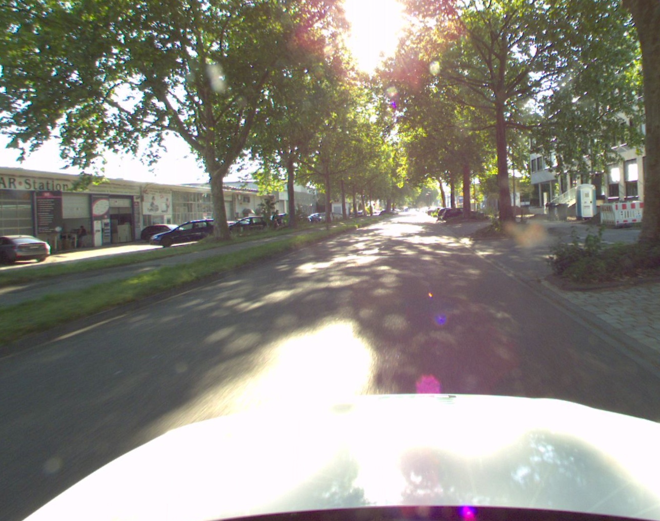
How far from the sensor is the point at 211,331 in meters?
6.98

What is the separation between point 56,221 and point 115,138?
39.9 ft

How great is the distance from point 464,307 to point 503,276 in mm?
3700

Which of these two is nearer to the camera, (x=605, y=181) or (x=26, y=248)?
(x=26, y=248)

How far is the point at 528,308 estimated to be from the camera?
23.3 ft

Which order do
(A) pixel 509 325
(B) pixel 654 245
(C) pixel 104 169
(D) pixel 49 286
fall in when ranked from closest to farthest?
(A) pixel 509 325 < (B) pixel 654 245 < (D) pixel 49 286 < (C) pixel 104 169

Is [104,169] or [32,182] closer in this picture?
[104,169]

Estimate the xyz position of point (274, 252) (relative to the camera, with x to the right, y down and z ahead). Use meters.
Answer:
(-1.92, -0.36, 19.19)

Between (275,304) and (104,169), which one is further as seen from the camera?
(104,169)

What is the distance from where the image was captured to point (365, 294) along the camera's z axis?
891cm

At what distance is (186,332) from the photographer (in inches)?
277

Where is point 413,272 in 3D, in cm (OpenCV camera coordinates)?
(206, 28, 1167)

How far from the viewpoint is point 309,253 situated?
19707 mm

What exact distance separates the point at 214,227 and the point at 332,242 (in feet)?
20.4

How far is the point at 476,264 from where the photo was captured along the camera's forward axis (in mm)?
13192

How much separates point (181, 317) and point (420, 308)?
374cm

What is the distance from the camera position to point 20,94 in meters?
20.4

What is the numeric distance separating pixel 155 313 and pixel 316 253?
34.2 ft

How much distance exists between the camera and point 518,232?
22.3 meters

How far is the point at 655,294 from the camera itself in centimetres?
694

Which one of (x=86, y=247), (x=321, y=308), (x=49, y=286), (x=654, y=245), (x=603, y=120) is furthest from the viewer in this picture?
(x=86, y=247)

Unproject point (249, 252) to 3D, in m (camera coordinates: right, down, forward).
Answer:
(-2.59, -0.33, 17.46)

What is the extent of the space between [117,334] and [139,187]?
42920mm
